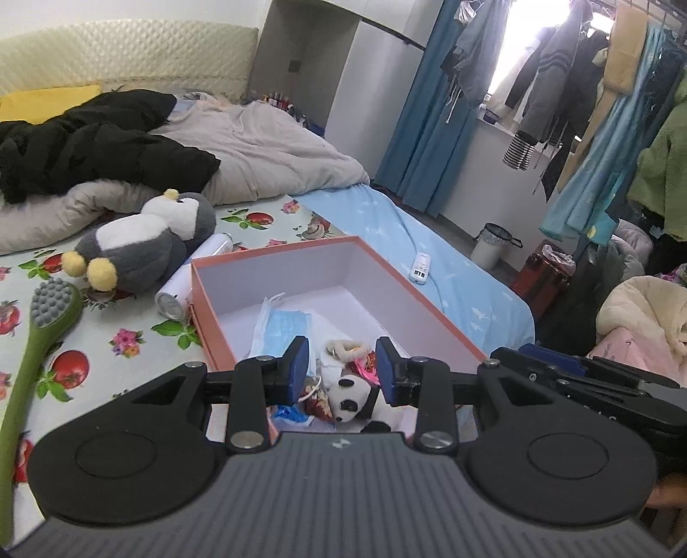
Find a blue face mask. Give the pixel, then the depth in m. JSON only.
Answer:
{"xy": [284, 329], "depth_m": 0.507}

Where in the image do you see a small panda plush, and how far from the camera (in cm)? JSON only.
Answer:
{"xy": [357, 401], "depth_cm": 38.7}

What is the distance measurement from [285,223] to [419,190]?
6.104ft

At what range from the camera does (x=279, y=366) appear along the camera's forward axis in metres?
0.10

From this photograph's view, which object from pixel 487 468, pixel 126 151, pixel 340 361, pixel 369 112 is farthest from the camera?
pixel 369 112

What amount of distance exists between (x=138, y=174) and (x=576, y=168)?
1.46 meters

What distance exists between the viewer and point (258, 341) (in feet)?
1.59

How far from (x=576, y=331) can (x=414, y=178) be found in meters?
1.63

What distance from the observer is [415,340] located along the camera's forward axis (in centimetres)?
52.2

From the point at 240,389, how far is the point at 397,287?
468 millimetres

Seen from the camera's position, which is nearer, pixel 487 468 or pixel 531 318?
pixel 487 468

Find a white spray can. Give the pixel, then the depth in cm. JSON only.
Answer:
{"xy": [180, 292], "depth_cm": 45.5}

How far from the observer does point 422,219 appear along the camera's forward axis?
2.46 metres

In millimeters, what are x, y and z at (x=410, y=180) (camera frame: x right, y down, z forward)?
(538, -730, 2477)

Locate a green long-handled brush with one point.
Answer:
[39,339]

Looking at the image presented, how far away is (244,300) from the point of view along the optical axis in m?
0.52

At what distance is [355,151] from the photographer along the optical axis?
7.626 ft

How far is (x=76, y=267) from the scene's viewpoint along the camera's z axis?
15.58 inches

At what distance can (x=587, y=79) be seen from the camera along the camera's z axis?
0.81m

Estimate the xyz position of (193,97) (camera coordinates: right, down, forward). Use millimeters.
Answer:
(-639, -744, 1123)

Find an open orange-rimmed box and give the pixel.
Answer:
[412, 283]

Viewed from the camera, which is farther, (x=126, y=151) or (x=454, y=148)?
(x=454, y=148)
